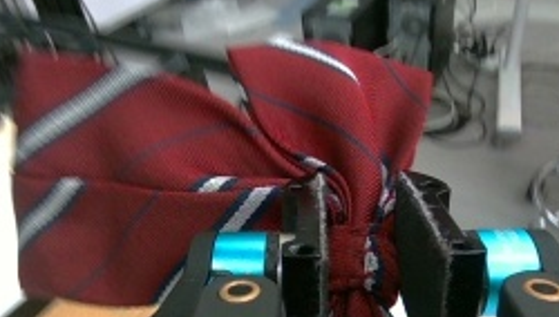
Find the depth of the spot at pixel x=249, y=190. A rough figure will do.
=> Roughly 5 in.
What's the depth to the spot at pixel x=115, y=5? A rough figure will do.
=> Roughly 89 in.
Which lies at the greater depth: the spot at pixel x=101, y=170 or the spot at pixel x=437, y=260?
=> The spot at pixel x=101, y=170.
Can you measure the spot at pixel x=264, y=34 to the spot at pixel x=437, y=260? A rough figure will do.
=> Roughly 89 in.
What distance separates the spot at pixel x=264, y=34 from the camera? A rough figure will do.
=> Roughly 90 in.
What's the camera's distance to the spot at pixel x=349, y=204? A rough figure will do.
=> Roughly 4 in.
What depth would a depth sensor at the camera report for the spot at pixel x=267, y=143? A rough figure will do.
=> Roughly 5 in.
